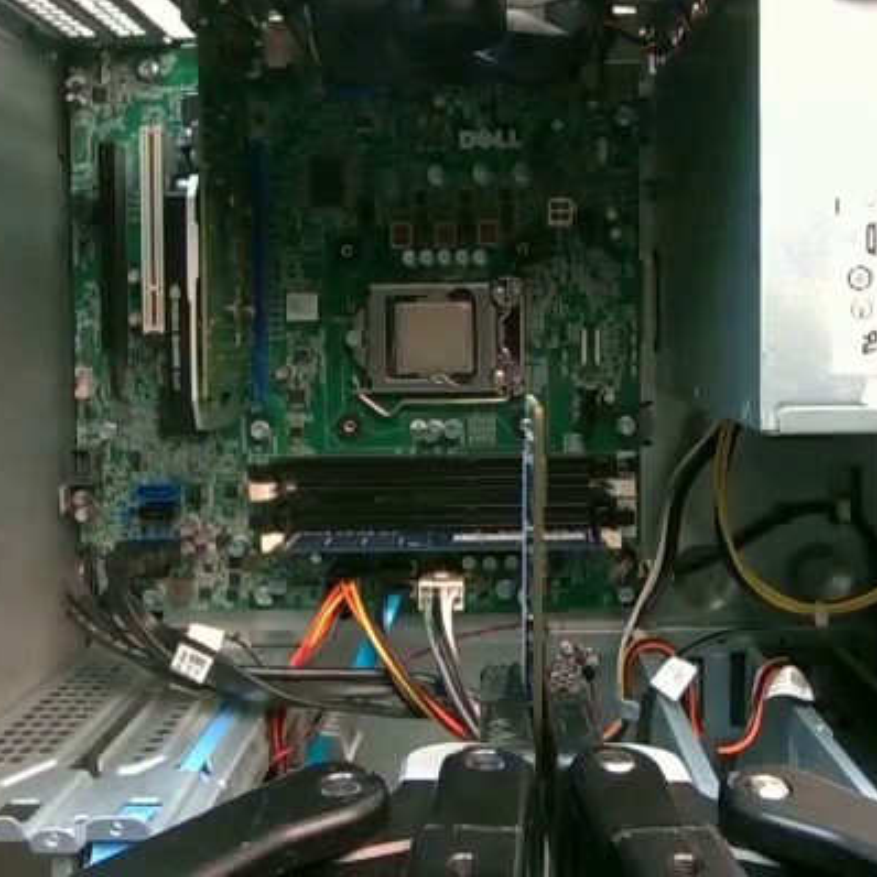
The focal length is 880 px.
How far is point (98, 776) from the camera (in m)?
0.272
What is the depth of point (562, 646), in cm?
38.2
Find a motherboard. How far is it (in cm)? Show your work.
Location: (331, 280)
Edges: (75, 317), (639, 323)
Size in the image = sqrt((639 - 75)**2 + (323 - 317)**2) = 564 px
Actual size ~ 24.2 cm
Distance = focal length * actual size / size in the image = 880 * 24.2 / 564 = 37.8 cm
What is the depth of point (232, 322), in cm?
33.2
